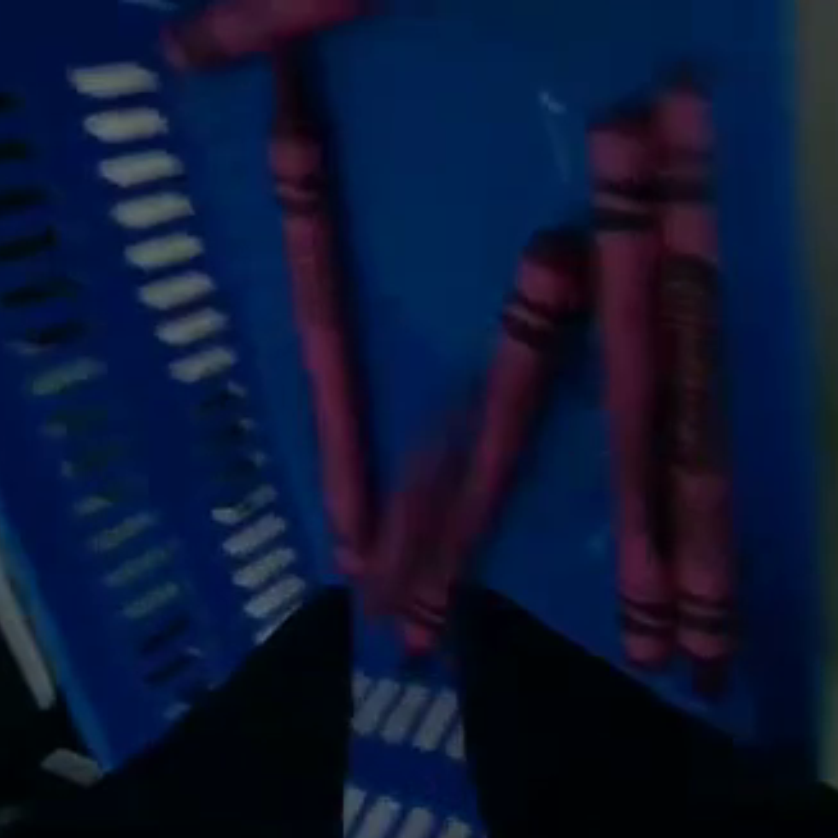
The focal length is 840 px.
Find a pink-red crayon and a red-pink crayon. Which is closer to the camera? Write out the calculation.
Pink-red crayon: at (298, 139), depth ~ 12.3 cm
Red-pink crayon: at (621, 139), depth ~ 9.3 cm
Depths: 9.3 < 12.3
Closer to the camera: red-pink crayon
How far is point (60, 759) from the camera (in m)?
0.35
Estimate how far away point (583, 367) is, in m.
0.12
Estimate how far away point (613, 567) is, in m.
0.13
